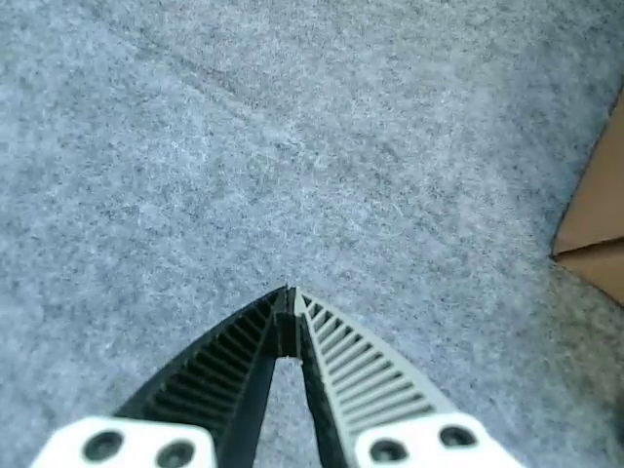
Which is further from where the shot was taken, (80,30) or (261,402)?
(80,30)

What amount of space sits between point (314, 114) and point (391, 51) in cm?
3.9

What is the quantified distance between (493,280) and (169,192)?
0.11 meters

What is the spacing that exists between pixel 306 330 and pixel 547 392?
0.09 meters

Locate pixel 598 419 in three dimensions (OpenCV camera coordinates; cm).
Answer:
(9.8, 6.4, 14.7)

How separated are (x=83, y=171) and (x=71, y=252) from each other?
0.03 m

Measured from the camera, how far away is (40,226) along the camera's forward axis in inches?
5.12

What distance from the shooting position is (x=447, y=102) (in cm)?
16.0

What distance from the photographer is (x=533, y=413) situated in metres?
0.14

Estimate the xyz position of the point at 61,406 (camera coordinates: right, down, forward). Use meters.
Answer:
(-0.067, 0.049, 0.123)

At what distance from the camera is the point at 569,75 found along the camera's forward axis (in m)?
0.17

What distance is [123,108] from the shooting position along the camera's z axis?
5.53 inches

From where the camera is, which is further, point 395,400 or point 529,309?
point 529,309

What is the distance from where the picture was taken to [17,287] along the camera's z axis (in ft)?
0.41

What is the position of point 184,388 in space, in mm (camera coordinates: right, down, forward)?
(-23, 31, 86)

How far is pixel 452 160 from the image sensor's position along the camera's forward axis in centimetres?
15.6

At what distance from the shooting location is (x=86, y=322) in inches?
5.02

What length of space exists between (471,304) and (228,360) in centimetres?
8.8

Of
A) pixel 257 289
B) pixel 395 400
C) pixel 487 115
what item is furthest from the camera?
pixel 487 115

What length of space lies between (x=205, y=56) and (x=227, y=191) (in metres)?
0.05

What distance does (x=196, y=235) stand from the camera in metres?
0.14

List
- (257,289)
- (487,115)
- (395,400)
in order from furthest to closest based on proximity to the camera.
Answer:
(487,115) > (257,289) > (395,400)

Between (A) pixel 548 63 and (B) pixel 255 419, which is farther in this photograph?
(A) pixel 548 63
